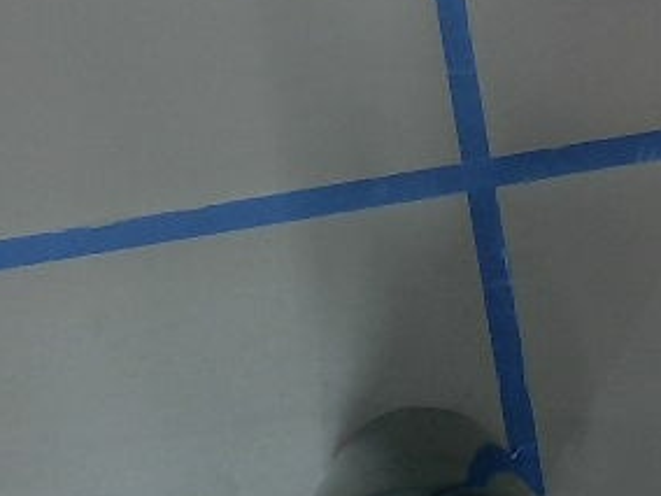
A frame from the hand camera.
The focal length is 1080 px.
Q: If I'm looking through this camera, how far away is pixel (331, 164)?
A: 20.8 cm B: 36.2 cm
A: B: 36.2 cm
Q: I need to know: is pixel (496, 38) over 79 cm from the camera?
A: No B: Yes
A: A: No
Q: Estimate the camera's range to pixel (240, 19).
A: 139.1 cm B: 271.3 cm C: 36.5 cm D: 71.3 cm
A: C: 36.5 cm
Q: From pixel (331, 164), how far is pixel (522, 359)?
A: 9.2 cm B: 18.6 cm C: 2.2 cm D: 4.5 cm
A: A: 9.2 cm
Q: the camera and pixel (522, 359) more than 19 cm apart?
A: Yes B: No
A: A: Yes
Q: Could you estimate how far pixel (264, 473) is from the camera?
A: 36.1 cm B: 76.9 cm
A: A: 36.1 cm
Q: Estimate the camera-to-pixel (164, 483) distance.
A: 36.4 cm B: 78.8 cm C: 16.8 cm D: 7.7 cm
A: A: 36.4 cm
